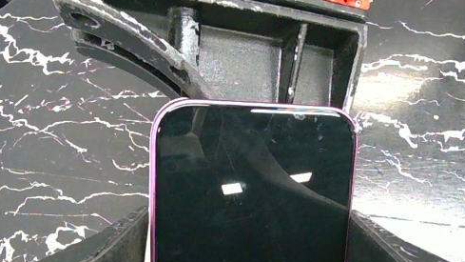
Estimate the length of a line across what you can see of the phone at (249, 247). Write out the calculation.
Physical span ~ 6.8 cm
Endpoints: (151, 247), (345, 247)
Span in pixels = 345 - 151 = 194 px
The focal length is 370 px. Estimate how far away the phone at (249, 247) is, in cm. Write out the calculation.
Depth = focal length * physical span / span in pixels = 370 * 6.8 / 194 = 13.0 cm
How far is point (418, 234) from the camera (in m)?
0.300
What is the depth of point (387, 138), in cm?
32.2
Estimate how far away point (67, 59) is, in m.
0.390
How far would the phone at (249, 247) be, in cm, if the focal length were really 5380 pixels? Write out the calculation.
Depth = focal length * physical span / span in pixels = 5380 * 6.8 / 194 = 188.6 cm
